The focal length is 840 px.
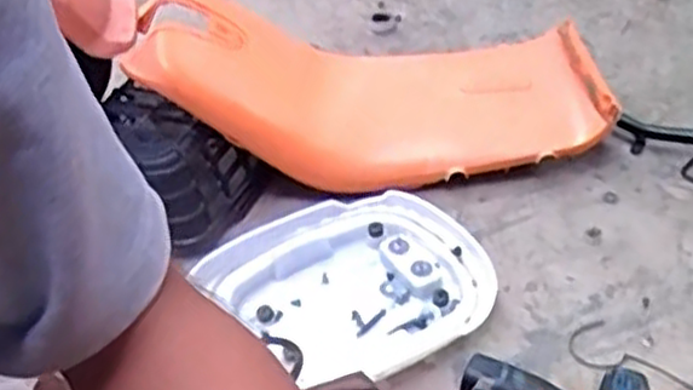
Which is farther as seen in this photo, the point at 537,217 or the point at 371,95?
the point at 371,95

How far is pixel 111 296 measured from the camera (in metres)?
0.326

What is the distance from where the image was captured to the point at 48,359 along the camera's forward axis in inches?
12.92

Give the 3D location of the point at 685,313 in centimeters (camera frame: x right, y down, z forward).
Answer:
(37.7, 13.1, 93.4)

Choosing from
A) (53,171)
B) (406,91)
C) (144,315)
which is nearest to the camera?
(53,171)

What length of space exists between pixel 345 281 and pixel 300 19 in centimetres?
60.5

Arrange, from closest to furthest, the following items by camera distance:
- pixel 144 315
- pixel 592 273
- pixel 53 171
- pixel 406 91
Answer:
pixel 53 171 → pixel 144 315 → pixel 592 273 → pixel 406 91

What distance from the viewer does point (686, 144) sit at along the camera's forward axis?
108.4 centimetres

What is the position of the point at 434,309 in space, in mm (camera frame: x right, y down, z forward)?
(99, 129, 943)

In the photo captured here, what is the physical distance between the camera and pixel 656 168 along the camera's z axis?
3.520 feet

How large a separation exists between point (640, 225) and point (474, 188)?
210 mm

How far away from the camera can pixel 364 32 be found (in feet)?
4.507

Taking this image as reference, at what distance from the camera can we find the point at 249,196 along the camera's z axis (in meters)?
1.101

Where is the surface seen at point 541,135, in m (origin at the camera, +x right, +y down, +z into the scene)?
(0.248, -0.076, 1.068)

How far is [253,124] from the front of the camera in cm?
103.9

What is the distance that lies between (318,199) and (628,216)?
1.277 feet

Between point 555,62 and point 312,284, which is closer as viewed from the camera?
point 312,284

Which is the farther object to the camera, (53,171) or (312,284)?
(312,284)

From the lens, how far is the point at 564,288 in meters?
0.966

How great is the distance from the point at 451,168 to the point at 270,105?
0.823 ft

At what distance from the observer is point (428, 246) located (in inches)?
39.79

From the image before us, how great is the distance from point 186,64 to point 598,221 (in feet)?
1.827

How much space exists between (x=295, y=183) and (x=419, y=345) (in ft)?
0.965
